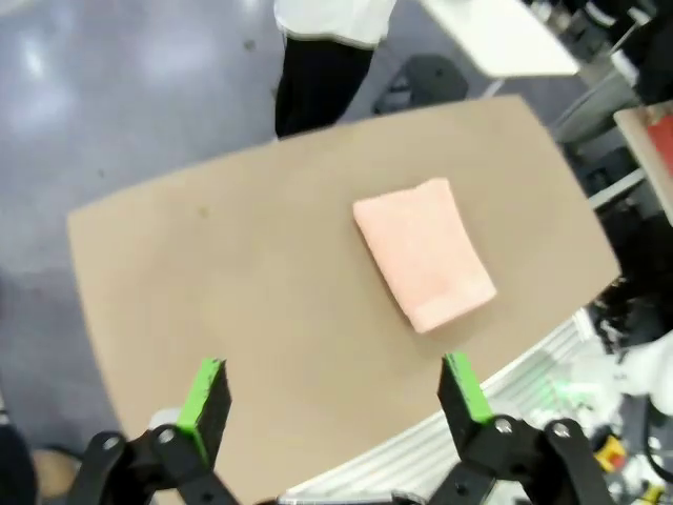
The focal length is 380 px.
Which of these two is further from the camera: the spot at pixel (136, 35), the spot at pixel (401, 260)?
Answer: The spot at pixel (136, 35)
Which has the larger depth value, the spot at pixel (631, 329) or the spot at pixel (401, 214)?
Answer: The spot at pixel (631, 329)
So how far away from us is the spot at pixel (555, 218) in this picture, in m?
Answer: ~0.84 m
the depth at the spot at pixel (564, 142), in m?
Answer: ~2.08 m
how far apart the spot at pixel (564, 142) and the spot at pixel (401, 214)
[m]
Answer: ~2.08 m
